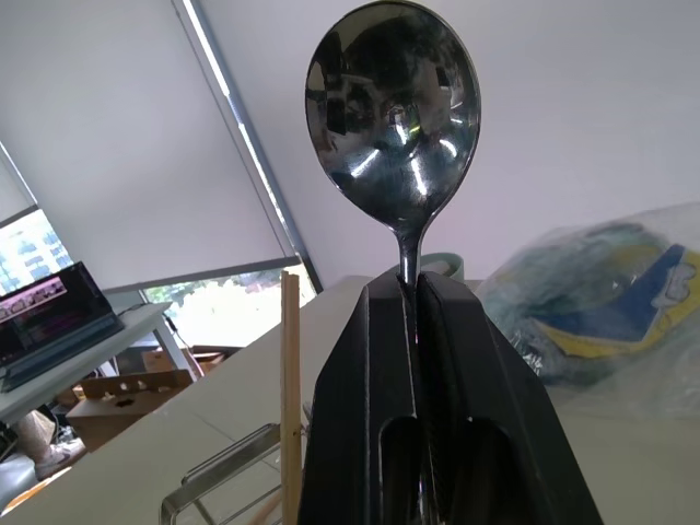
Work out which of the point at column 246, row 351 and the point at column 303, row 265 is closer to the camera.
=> The point at column 246, row 351
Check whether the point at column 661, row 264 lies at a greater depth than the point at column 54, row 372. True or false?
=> False
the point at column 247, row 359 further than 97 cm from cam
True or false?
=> False
